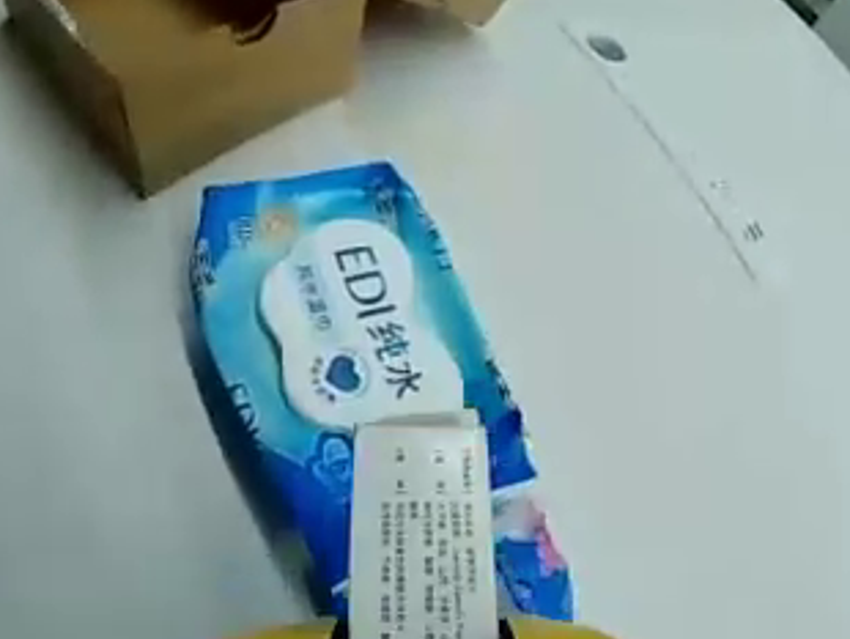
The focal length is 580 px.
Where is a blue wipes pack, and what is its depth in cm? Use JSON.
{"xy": [330, 303], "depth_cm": 24.6}
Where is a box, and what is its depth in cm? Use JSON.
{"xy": [190, 1], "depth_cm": 36.4}
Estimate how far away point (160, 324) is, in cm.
26.7
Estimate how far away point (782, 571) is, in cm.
28.6
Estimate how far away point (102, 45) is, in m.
0.329
